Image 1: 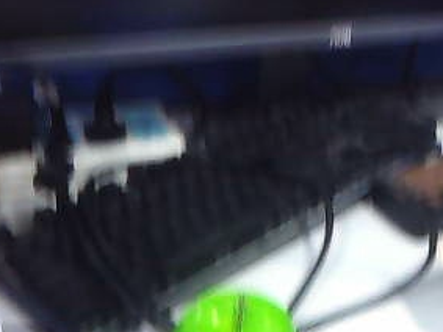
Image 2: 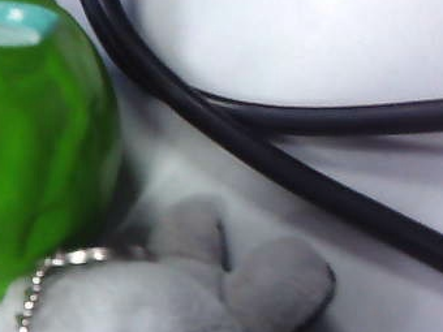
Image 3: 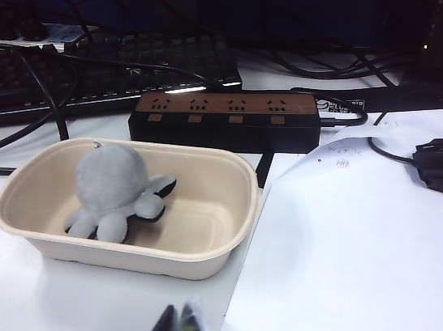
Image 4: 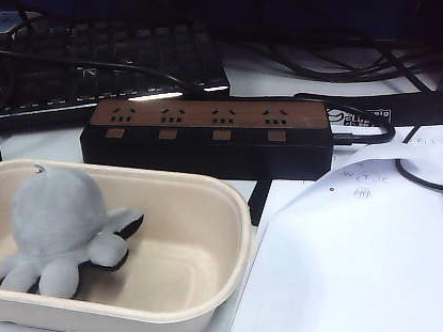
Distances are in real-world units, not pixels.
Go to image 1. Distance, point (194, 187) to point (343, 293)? approximately 15.6 centimeters
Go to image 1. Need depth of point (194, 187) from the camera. approximately 61.3 centimeters
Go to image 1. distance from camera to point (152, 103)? approximately 77.6 centimeters
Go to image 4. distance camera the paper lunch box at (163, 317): approximately 21.5 centimeters
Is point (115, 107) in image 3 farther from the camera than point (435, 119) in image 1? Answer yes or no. no
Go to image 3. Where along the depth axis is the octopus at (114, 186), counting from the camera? approximately 24.5 centimeters
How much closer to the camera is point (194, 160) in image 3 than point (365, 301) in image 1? 24.1 centimeters
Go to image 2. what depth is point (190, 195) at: approximately 14.8 centimeters
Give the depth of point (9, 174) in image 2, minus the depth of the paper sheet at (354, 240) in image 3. -18.8 centimeters
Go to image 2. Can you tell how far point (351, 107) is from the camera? approximately 13.8 centimeters
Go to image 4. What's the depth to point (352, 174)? approximately 38.5 centimeters
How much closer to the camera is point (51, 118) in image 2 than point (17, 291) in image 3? 14.7 centimeters
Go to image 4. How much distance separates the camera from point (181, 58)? approximately 46.0 centimeters
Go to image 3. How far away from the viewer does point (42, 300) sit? approximately 24.9 centimeters
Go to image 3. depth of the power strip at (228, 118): approximately 37.5 centimeters
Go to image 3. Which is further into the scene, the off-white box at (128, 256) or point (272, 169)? point (272, 169)
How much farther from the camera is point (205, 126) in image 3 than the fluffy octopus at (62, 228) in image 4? 12.8 centimeters
